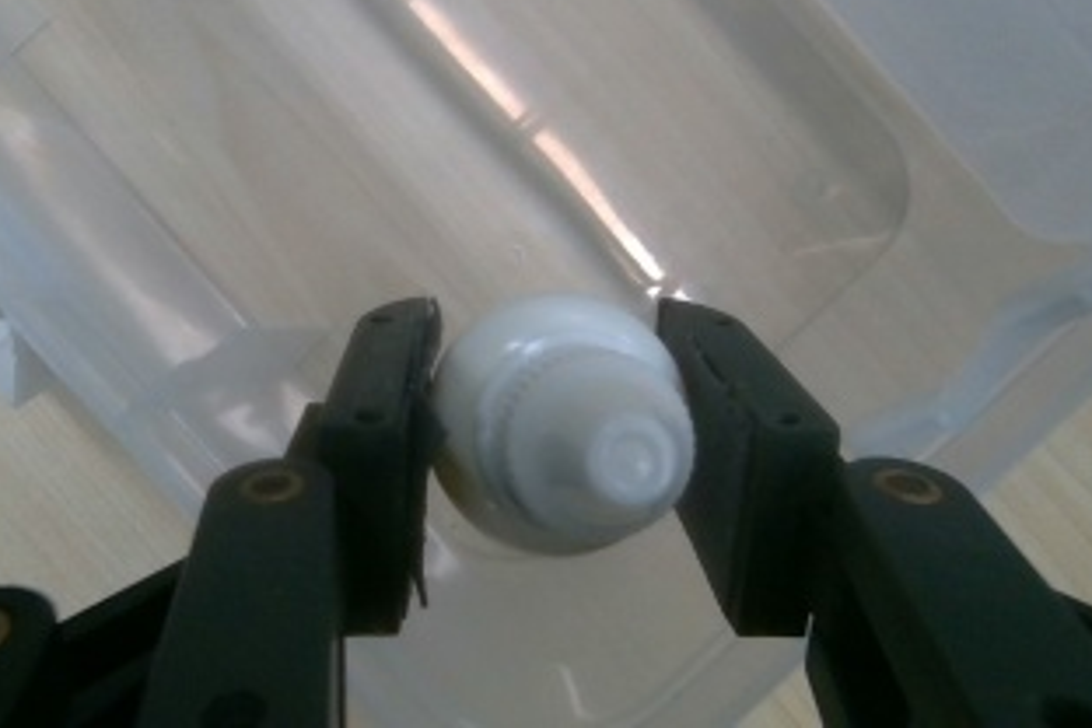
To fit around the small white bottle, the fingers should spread 0.027 m.
